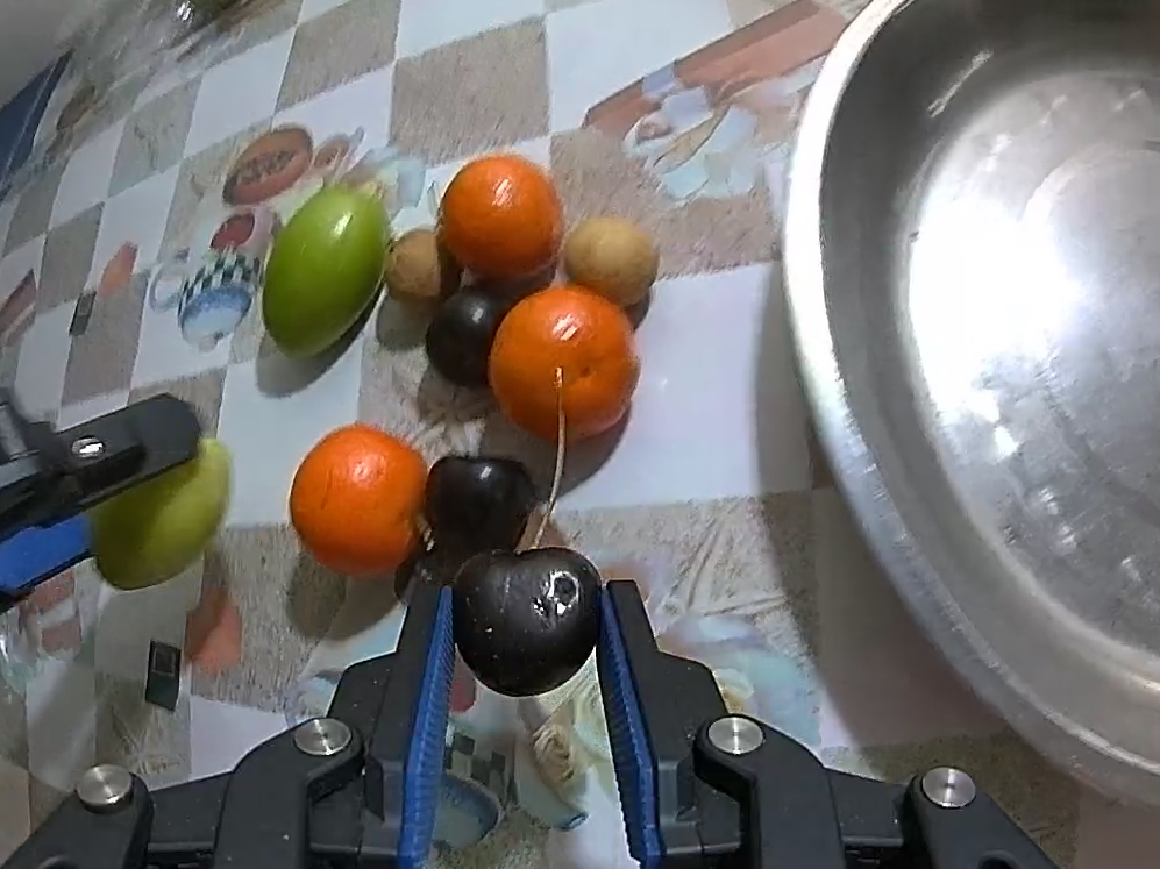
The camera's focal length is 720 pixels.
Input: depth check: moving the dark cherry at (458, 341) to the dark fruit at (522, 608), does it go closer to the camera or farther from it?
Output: Closer.
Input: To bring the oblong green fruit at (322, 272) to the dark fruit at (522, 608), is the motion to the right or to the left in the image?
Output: Right.
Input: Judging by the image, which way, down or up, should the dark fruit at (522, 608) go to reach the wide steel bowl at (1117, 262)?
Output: Up.
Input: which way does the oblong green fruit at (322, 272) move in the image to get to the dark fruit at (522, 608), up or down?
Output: Down.
